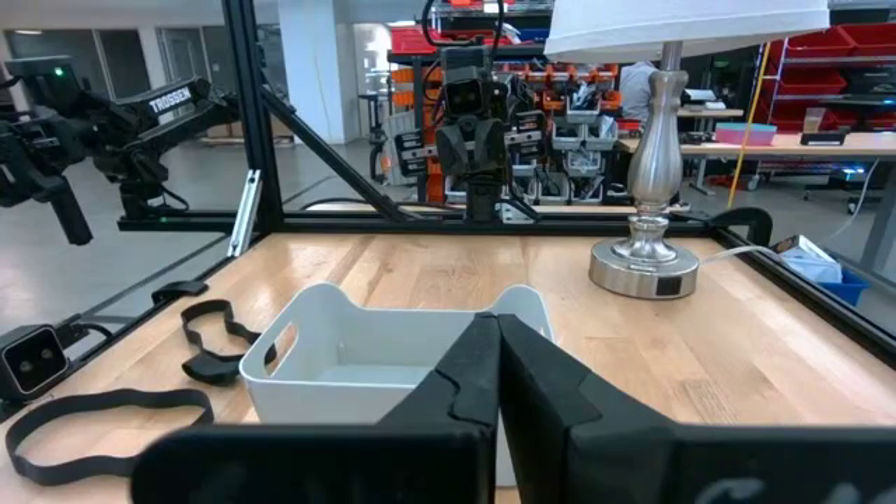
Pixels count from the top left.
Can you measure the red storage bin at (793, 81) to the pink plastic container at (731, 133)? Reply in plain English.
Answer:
The real-world distance between the red storage bin at (793, 81) and the pink plastic container at (731, 133) is approximately 2142 millimetres.
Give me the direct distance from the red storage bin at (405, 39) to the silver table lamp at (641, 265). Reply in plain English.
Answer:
The real-world distance between the red storage bin at (405, 39) and the silver table lamp at (641, 265) is approximately 2368 millimetres.
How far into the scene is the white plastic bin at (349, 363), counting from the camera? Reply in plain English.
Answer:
Relative to the camera, the white plastic bin at (349, 363) sits at a depth of 398 millimetres.
